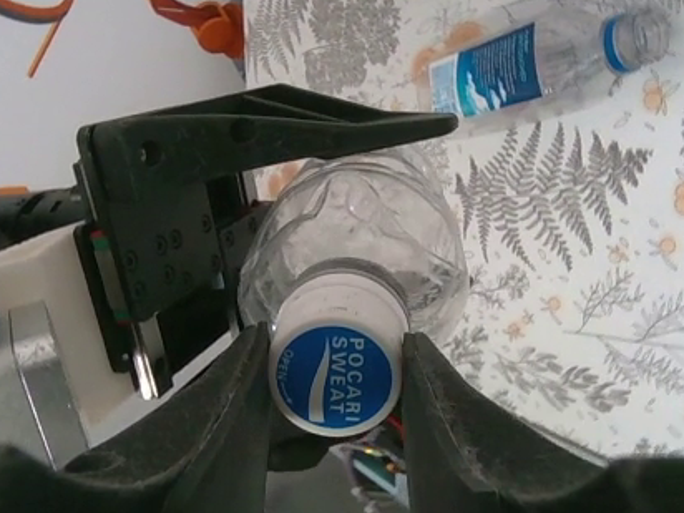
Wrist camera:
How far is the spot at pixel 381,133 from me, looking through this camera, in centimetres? About 22.2 centimetres.
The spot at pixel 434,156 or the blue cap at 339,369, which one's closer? The nearer one is the blue cap at 339,369.
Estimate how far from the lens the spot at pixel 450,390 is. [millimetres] Approximately 100 millimetres.
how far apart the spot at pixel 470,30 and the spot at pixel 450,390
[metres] approx 0.409 metres
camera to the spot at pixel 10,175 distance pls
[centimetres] It's about 70.6 centimetres away.
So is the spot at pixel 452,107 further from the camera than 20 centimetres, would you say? Yes
